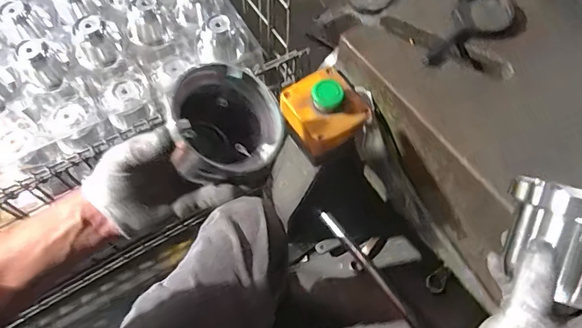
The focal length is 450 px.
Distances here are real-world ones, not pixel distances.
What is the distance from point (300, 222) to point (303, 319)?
0.24 metres

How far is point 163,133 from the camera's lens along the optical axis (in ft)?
1.16

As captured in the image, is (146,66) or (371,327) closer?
(146,66)

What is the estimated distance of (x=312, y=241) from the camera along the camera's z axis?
1.14m

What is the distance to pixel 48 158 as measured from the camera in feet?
2.56

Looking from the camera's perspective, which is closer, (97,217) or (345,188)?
(97,217)

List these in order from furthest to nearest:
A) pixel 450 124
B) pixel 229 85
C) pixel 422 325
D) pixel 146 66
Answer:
1. pixel 422 325
2. pixel 146 66
3. pixel 450 124
4. pixel 229 85

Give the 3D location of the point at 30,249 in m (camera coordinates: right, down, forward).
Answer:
(-0.233, 0.077, 0.398)

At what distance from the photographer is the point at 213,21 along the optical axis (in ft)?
2.71

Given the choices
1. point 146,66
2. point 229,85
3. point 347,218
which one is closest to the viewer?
point 229,85

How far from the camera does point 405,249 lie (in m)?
1.13

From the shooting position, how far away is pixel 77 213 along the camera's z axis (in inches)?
15.78

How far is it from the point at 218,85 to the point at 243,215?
1.121 ft

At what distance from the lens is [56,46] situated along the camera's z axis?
0.84 meters

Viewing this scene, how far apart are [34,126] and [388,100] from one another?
0.67 m

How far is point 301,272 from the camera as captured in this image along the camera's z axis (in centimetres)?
112.8

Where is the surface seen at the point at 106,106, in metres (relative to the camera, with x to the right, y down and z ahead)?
(-0.335, -0.104, 0.808)

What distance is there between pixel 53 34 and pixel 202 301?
0.63 meters

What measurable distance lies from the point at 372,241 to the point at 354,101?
2.320 ft

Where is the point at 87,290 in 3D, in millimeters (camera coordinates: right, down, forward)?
(-493, 306, 1078)

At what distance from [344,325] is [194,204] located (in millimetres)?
788

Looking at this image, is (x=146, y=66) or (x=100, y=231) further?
(x=146, y=66)

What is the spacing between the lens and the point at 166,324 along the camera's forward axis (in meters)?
0.54
